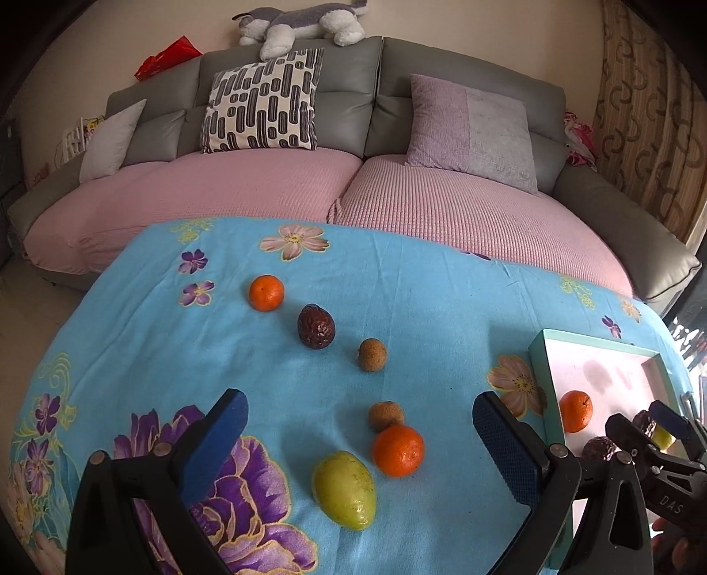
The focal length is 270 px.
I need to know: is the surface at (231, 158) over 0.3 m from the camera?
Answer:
yes
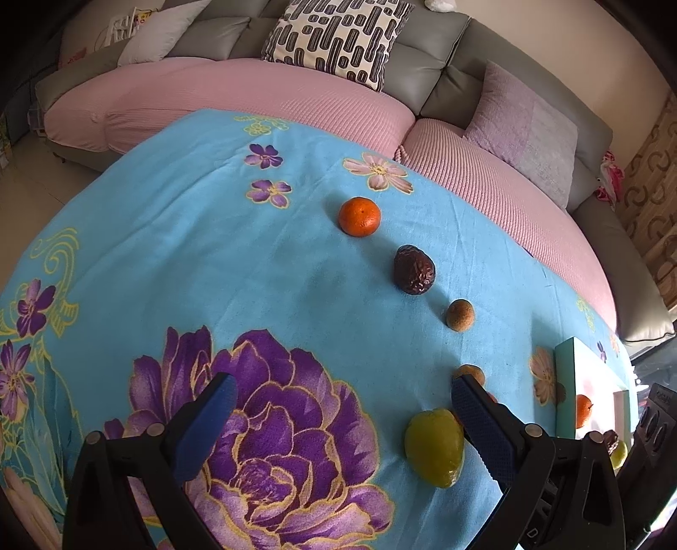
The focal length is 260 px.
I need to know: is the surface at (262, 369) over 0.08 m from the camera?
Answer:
yes
